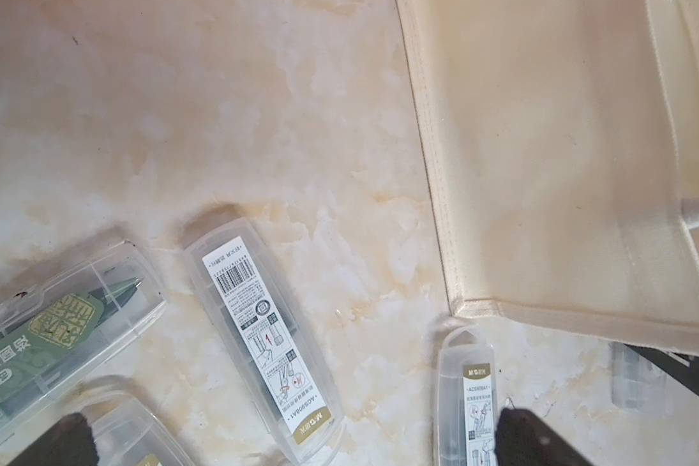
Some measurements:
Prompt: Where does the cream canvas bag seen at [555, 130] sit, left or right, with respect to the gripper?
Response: right

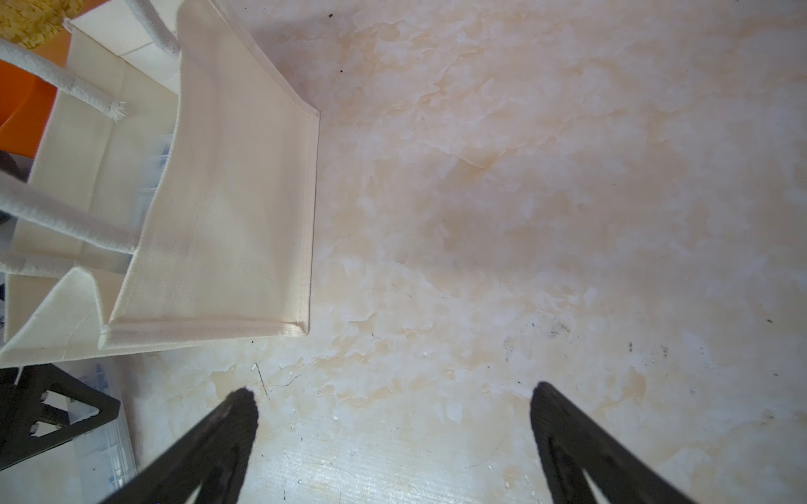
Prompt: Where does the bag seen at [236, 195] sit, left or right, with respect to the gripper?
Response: left

